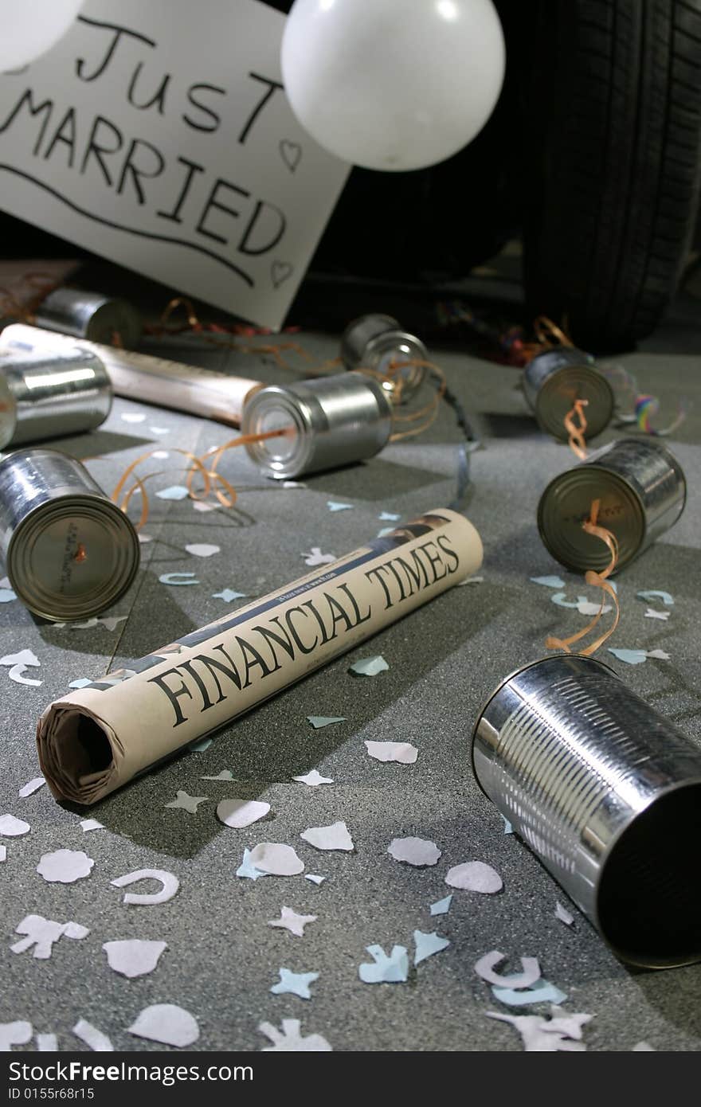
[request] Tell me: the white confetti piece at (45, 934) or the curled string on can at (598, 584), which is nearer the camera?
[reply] the white confetti piece
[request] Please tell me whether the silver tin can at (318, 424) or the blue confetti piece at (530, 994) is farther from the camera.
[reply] the silver tin can
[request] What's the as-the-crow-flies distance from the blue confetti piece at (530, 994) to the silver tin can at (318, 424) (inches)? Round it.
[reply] 19 inches
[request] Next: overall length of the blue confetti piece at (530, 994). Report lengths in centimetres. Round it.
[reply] 3 centimetres
